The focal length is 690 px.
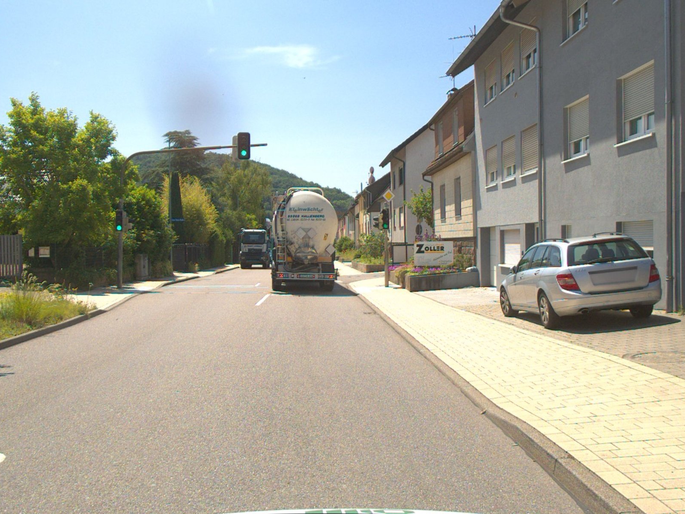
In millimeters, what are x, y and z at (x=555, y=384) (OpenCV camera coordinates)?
(2267, 1294, 7432)

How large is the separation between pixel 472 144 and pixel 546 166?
8128 mm

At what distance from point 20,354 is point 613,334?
8868 mm

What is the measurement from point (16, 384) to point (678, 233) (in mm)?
10430

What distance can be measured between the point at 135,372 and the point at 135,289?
20.7 m

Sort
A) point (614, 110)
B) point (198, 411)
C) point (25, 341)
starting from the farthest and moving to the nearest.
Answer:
point (614, 110)
point (25, 341)
point (198, 411)

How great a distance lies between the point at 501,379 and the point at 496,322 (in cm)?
551

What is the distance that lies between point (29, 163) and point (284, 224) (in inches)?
400

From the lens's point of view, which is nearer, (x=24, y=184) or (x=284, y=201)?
(x=284, y=201)

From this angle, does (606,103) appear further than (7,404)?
Yes

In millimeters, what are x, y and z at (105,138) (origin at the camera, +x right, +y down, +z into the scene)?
(-9750, -4672, 28225)

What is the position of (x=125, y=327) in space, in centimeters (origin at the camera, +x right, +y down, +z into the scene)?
(-448, 138, 1416)

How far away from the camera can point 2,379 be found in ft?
27.1

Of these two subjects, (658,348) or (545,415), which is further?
(658,348)

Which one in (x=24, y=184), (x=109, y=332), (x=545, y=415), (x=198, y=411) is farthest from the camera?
(x=24, y=184)

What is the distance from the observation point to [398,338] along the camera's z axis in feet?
41.2

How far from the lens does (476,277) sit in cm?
2619

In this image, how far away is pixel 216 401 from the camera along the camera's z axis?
7017 mm

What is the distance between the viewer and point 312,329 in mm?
13839

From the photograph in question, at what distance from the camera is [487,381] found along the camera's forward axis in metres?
7.98

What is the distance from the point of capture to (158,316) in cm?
1664

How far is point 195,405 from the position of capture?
688cm

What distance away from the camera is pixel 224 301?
71.0 feet
